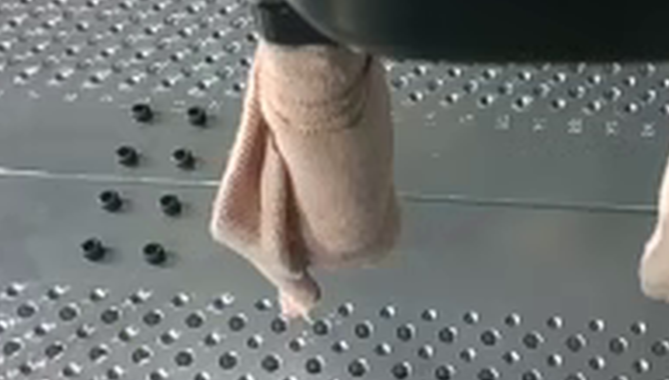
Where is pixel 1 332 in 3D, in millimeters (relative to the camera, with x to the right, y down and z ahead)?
(-153, 66, 523)

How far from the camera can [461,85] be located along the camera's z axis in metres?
0.596

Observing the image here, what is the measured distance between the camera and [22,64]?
2.076 ft

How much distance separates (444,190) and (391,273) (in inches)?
2.28

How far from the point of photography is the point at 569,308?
50.2cm

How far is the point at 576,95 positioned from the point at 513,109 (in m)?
0.037

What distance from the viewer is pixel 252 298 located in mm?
524

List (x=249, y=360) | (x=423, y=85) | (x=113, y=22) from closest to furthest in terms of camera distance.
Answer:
(x=249, y=360) < (x=423, y=85) < (x=113, y=22)

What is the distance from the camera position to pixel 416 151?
56.9 centimetres

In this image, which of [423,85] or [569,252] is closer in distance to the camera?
[569,252]

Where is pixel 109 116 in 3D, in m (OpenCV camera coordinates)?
(-0.122, -0.040, 0.602)

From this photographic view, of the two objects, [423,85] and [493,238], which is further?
[423,85]

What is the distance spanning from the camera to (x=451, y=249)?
0.529 metres

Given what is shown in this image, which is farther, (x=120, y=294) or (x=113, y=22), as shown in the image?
(x=113, y=22)

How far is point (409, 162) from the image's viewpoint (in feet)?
1.853

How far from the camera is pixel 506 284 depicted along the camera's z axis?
514 millimetres

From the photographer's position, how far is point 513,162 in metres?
0.559

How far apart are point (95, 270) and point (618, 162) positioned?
0.272m

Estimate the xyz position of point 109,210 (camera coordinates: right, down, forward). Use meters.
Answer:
(-0.113, 0.010, 0.562)

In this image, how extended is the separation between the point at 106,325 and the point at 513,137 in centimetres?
22.9

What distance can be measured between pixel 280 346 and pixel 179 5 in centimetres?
24.6

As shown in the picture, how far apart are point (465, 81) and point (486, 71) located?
0.014 m

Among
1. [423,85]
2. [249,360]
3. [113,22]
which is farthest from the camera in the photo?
[113,22]
